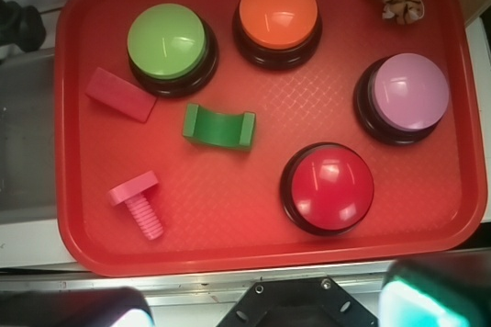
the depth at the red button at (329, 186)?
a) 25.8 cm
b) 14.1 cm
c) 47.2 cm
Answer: a)
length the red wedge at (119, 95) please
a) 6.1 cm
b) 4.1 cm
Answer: a)
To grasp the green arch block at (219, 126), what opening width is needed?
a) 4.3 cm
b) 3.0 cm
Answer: b)
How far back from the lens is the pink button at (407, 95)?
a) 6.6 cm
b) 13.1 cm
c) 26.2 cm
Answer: c)
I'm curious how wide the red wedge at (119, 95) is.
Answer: 2.7 cm
